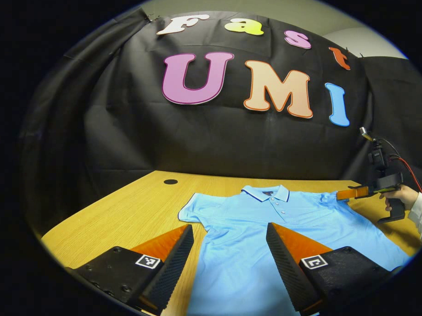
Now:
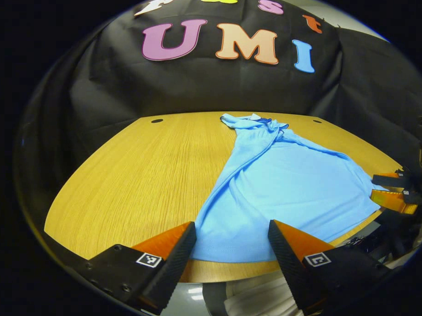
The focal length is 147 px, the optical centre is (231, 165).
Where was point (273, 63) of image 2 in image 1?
[307, 117]
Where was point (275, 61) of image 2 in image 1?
[310, 114]
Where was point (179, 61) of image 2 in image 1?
[202, 108]
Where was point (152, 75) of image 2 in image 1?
[171, 121]
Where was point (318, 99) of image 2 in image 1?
[352, 158]
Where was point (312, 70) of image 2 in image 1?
[347, 122]
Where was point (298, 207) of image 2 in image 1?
out of view
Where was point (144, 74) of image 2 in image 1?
[163, 118]
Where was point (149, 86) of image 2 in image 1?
[166, 135]
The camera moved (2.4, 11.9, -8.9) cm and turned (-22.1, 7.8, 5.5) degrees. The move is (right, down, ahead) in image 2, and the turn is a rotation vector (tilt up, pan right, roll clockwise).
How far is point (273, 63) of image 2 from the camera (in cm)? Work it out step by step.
Same point in image 1: (307, 117)
Lens distortion: too large to triangulate
Depth ≈ 56.6 cm
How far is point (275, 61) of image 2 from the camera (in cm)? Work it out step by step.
Same point in image 1: (310, 114)
Lens distortion: too large to triangulate
Depth ≈ 55.8 cm
